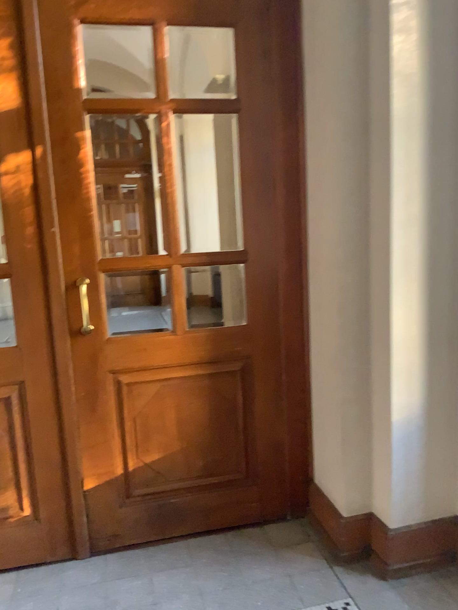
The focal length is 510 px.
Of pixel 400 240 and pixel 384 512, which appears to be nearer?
pixel 400 240

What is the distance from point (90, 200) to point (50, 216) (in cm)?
19

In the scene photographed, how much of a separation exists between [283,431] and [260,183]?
1.27 meters

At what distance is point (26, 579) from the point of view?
7.59ft

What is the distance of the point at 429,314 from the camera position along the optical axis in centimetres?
214

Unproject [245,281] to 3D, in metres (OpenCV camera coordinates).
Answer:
(0.09, -0.08, 2.48)

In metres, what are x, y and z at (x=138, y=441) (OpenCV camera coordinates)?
(-0.44, 0.70, 2.48)

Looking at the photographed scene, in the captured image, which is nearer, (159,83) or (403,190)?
(403,190)

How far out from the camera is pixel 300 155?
2.44 meters

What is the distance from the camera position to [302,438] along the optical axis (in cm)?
265

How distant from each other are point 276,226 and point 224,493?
4.58ft

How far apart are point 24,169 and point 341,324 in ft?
5.02

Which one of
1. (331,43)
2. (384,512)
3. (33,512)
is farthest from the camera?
(33,512)

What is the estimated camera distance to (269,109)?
2.38 metres

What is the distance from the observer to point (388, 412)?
2.16m

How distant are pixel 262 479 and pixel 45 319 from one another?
1.37 meters

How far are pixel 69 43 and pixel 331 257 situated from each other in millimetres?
1452

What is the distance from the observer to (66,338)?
2305 mm

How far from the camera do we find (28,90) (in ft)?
7.02

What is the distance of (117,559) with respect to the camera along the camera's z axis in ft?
7.91

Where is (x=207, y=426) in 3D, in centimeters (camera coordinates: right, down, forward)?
(-10, 65, 256)

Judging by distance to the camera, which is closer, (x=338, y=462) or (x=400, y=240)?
(x=400, y=240)

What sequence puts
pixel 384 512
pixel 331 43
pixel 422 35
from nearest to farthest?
pixel 422 35
pixel 331 43
pixel 384 512
